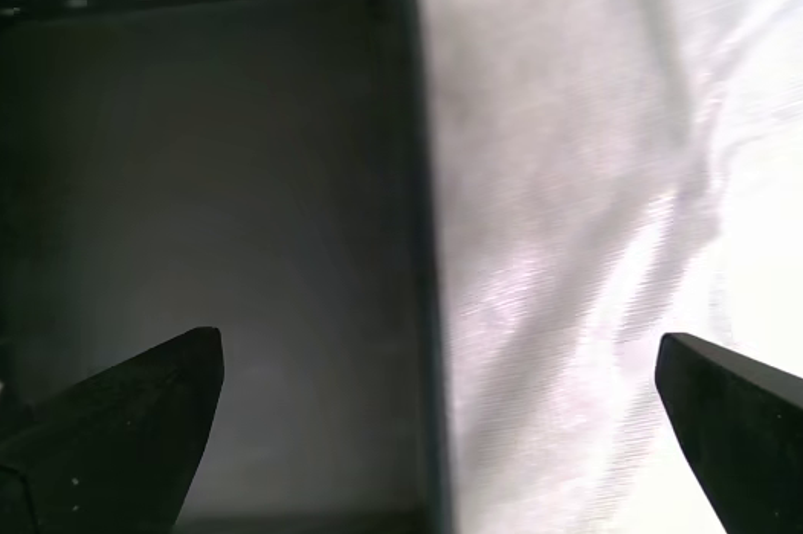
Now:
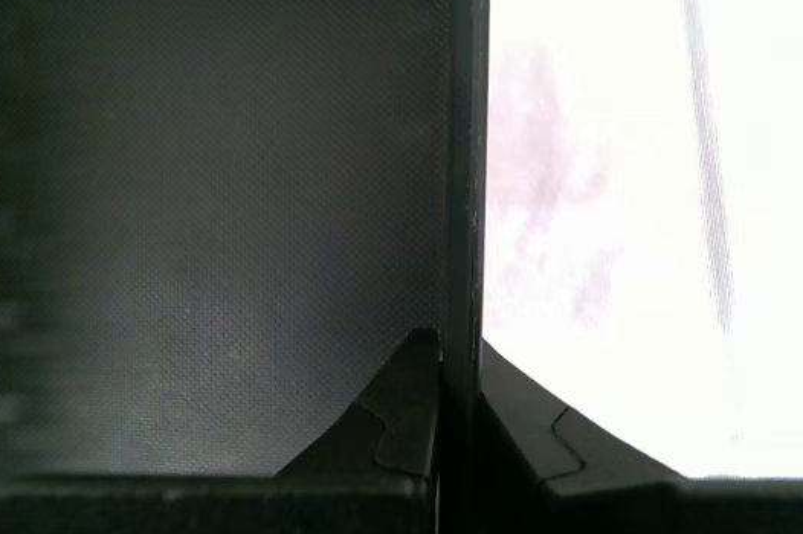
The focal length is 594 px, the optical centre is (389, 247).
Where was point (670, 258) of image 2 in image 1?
out of view
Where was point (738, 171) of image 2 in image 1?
out of view
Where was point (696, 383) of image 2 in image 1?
[620, 142]
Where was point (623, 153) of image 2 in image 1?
out of view
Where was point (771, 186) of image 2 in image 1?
out of view
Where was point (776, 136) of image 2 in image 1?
out of view
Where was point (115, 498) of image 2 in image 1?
on the gripper
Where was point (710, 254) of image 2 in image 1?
out of view
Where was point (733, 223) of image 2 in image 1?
out of view
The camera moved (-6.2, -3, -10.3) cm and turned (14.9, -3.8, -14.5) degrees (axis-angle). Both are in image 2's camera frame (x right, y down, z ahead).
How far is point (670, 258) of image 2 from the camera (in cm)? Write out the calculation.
Match in image 1: out of view, so can't triangulate
Depth by eye ≈ 26.1 cm
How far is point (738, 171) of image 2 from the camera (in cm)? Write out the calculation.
Match in image 1: out of view, so can't triangulate
Depth by eye ≈ 26.1 cm
